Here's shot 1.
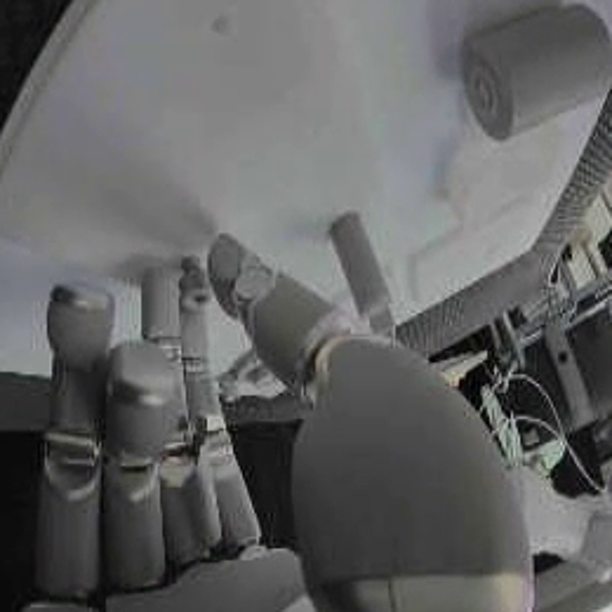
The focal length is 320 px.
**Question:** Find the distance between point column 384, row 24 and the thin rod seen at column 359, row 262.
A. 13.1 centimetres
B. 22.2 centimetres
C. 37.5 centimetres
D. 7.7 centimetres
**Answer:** D.

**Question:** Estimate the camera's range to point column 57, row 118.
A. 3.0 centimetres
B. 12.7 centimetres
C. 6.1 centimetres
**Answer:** C.

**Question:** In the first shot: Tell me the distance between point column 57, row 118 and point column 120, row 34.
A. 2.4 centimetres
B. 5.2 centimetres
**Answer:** A.

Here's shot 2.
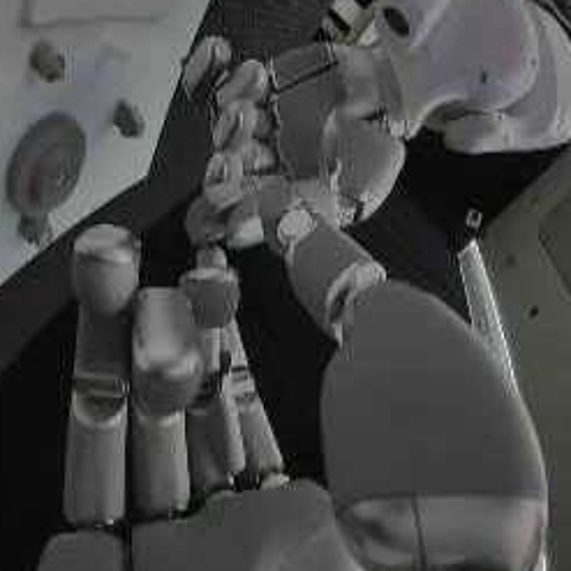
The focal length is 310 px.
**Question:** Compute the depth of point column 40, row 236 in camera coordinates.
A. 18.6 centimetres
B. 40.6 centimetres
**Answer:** A.

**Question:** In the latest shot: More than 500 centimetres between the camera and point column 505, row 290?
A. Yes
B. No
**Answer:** B.

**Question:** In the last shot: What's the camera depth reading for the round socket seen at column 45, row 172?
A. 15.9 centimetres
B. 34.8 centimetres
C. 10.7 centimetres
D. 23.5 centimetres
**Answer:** A.

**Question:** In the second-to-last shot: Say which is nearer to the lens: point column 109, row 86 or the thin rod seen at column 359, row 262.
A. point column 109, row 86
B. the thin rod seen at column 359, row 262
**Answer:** A.

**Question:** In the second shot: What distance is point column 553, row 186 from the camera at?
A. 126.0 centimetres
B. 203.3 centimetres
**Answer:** B.

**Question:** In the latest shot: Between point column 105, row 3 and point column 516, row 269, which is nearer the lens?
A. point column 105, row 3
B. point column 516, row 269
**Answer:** A.

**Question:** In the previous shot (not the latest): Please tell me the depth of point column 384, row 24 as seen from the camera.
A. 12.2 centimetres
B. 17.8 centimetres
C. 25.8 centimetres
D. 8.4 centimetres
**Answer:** D.

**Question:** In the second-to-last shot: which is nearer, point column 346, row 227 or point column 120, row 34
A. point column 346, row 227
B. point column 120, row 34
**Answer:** B.

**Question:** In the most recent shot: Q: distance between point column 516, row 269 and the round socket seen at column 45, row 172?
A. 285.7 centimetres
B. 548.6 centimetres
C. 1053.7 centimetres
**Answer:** A.

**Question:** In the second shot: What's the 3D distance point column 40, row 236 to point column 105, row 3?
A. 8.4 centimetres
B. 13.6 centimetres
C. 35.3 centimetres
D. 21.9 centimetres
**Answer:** B.

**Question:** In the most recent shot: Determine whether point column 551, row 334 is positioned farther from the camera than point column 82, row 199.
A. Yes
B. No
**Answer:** A.

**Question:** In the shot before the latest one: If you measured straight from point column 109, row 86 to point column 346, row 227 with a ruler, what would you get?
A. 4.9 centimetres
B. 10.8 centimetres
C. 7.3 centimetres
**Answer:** B.

